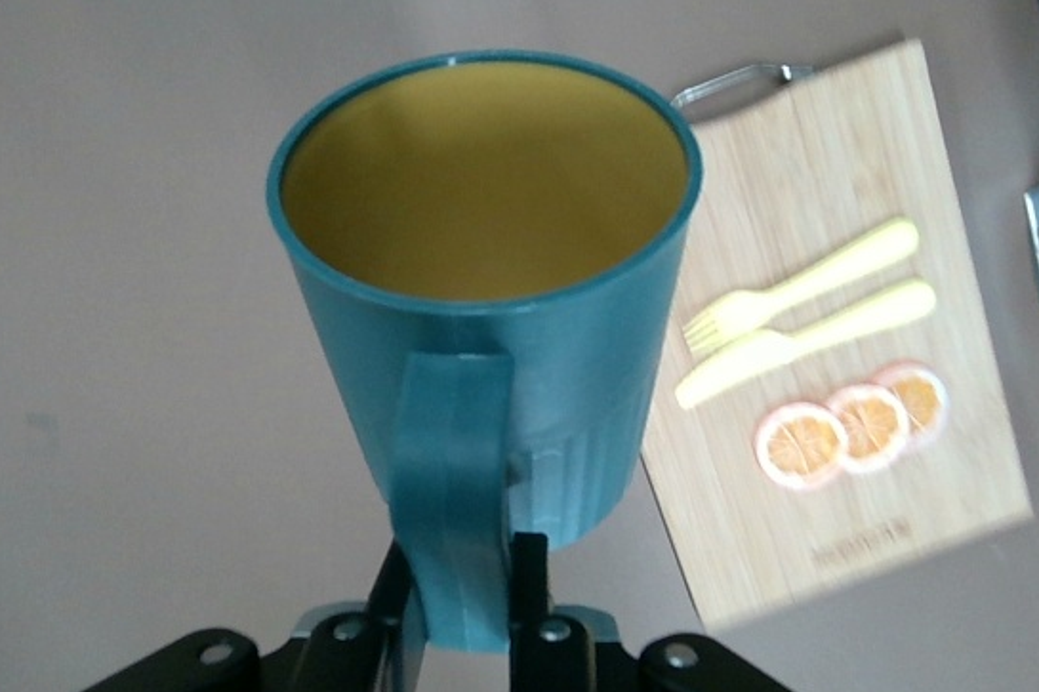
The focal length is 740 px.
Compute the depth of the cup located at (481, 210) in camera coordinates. The camera is 220 millimeters from the cup located at (481, 210).
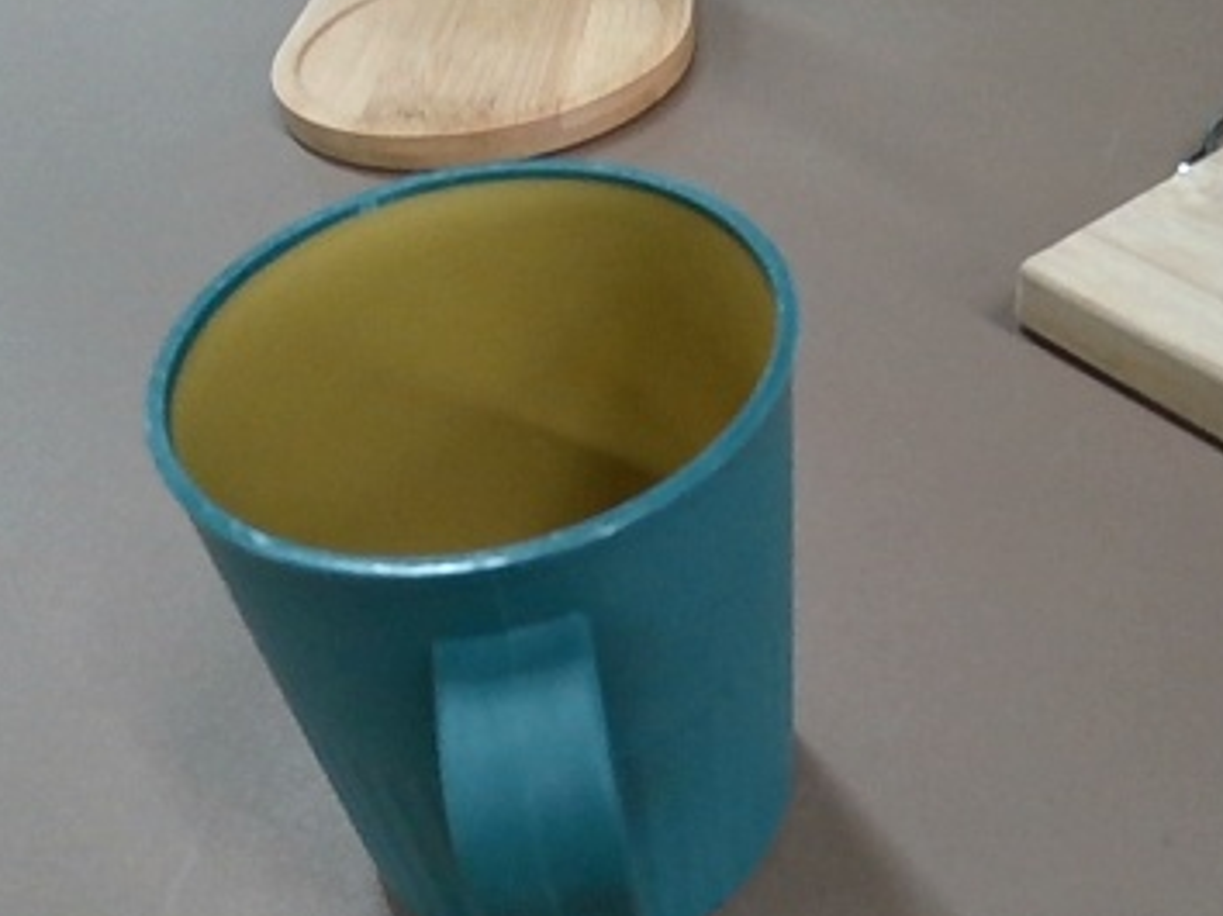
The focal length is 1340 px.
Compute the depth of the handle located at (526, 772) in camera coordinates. The camera is 139 millimeters from the handle located at (526, 772).
